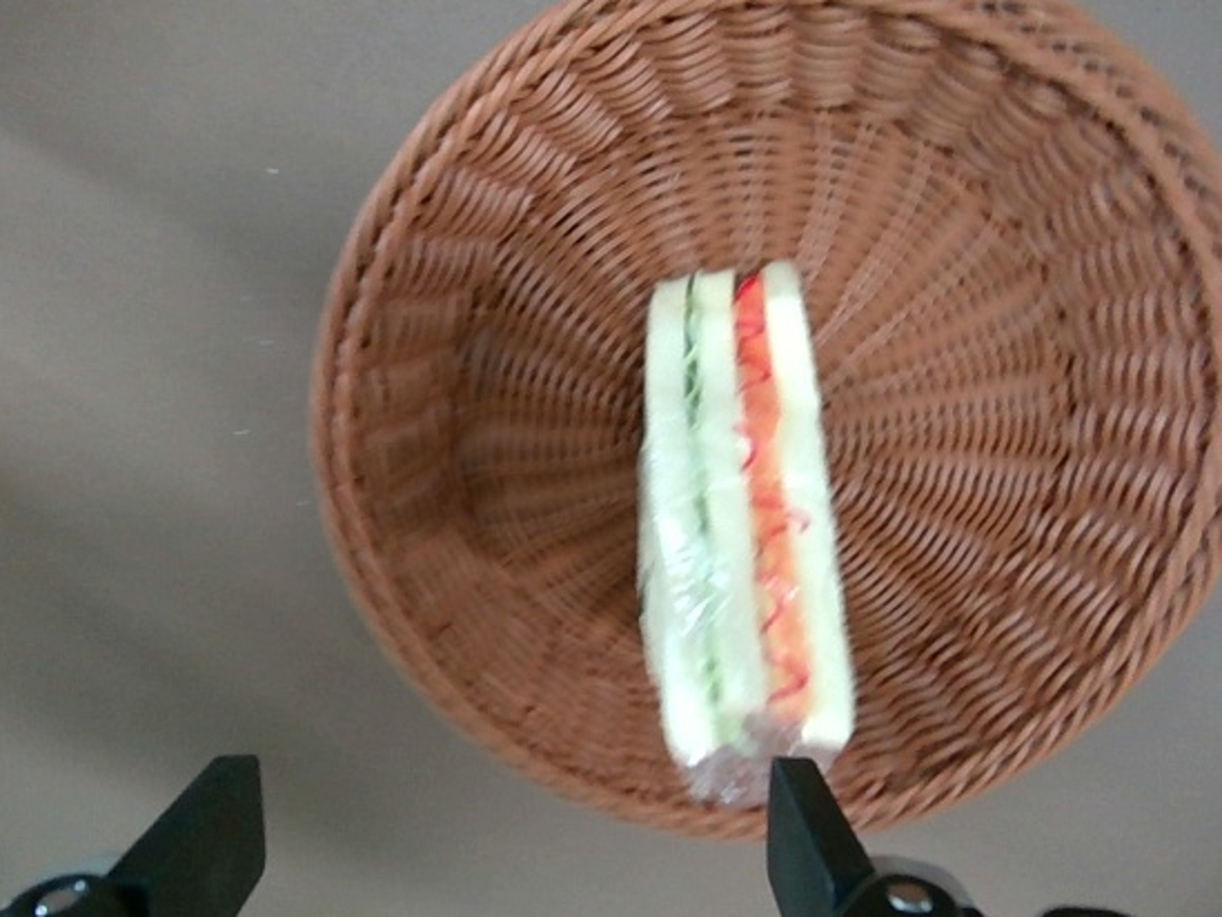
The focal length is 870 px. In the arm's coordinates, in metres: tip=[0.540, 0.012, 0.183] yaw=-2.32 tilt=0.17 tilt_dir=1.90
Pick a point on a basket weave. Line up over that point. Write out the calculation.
Basket weave: pixel (1009, 221)
Spot straight below the gripper: (588, 491)
Gap right in the image ≈ 0.141 m
Gap up in the image ≈ 0.095 m
Image right, in the arm's axes = (cos(yaw), sin(yaw)) = (cos(-2.32), sin(-2.32)) = (-0.681, -0.732)
Image up, in the arm's axes = (-sin(yaw), cos(yaw)) = (0.732, -0.681)
Move = gap right × image right + gap up × image up = 0.141 × (-0.681, -0.732) + 0.095 × (0.732, -0.681) = (-0.026, -0.168) m
New position = tip + move = (0.540, 0.012) + (-0.026, -0.168) = (0.514, -0.156) m
Length of the move = √((-0.026)² + (-0.168)²) = 0.170 m
Already lined up (within 0.02 m)? 0.170 ≥ 0.02, so no
